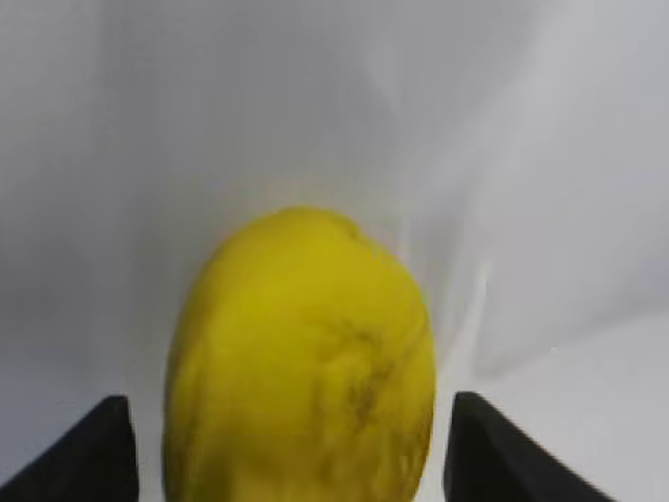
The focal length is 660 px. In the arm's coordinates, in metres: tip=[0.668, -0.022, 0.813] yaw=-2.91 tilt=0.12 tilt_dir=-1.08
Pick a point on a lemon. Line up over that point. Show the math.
Lemon: at (297, 399)
Where the gripper would land: (286, 440)
Gap right in the picture ≈ 0.002 m
Gap up in the picture ≈ 0.018 m
Picture right, in the arm's axes = (cos(yaw), sin(yaw)) = (cos(-2.91), sin(-2.91)) = (-0.973, -0.230)
Picture up, in the arm's axes = (-sin(yaw), cos(yaw)) = (0.230, -0.973)
Move = gap right × picture right + gap up × picture up = 0.002 × (-0.973, -0.230) + 0.018 × (0.230, -0.973) = (0.002, -0.018) m
Target = tip + move = (0.668, -0.022) + (0.002, -0.018) = (0.670, -0.040) m
Distance to move = √(0.002² + (-0.018)²) = 0.018 m
Lined up to begin with (within 0.02 m)? 0.018 < 0.02, so yes
